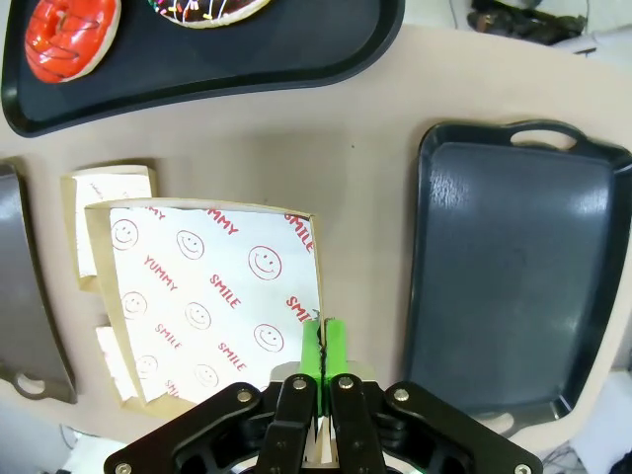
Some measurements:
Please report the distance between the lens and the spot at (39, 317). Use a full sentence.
The camera is separated from the spot at (39, 317) by 42.6 cm.

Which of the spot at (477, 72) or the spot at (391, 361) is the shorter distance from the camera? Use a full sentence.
Depth-wise, of the spot at (477, 72) and the spot at (391, 361), the nearer is the spot at (477, 72).

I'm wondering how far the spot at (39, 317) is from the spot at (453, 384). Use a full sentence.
The segment joining the spot at (453, 384) and the spot at (39, 317) has a length of 60.6 cm.

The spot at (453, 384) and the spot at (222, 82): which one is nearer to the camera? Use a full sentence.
Checking the spot at (453, 384) against the spot at (222, 82), the one with less depth is the spot at (222, 82).

